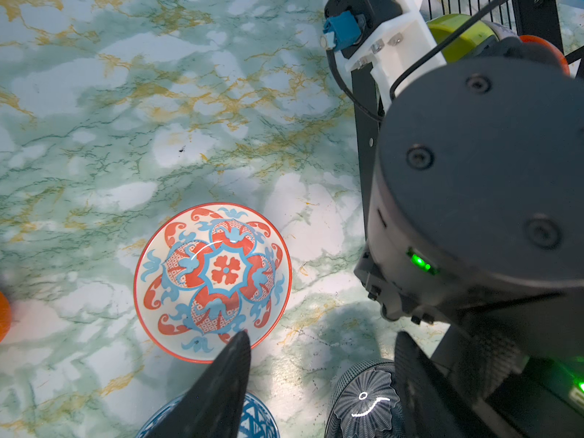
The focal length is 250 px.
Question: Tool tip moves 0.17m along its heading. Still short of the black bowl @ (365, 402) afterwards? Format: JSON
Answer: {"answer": false}

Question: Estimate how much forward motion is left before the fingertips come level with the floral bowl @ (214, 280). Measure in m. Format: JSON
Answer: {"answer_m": 0.128}

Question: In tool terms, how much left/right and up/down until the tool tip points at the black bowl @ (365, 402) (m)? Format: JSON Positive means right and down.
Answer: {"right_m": 0.053, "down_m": 0.215}

